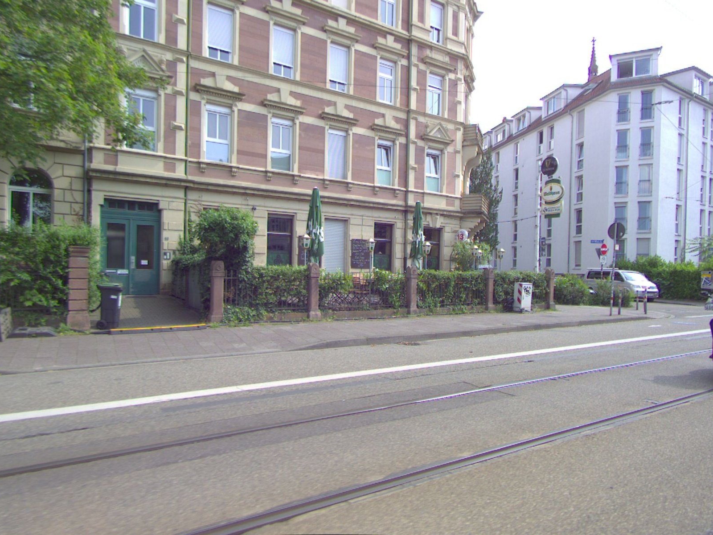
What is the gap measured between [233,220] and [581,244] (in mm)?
35273

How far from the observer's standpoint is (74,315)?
28.5ft

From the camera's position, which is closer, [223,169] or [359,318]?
[359,318]

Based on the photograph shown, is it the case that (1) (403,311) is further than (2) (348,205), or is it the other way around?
(2) (348,205)

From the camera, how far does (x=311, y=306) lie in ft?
38.5

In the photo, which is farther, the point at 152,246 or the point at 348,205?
the point at 348,205

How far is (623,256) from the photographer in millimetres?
35040

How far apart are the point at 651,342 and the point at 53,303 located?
1290 cm

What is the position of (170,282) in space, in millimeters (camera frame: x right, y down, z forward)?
(-6435, 512, 14779)

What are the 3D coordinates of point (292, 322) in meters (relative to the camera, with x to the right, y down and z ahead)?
(-1.60, 1.31, 10.82)

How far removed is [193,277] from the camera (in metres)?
11.9

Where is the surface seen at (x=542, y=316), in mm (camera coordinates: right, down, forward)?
(5696, 1452, 13845)

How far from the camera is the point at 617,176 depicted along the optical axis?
3857cm

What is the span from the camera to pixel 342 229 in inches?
769

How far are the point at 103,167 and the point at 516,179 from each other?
139ft

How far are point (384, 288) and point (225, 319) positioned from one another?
5.18m

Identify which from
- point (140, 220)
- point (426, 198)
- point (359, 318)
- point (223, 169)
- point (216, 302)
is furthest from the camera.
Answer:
point (426, 198)

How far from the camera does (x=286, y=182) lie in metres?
17.8

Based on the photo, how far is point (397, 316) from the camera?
12702 mm

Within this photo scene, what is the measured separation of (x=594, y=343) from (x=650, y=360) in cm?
175

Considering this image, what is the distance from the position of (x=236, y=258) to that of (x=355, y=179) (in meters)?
9.86

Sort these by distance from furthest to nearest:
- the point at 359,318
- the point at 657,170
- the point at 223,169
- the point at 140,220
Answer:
the point at 657,170
the point at 223,169
the point at 140,220
the point at 359,318

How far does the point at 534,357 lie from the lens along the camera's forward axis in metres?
7.87
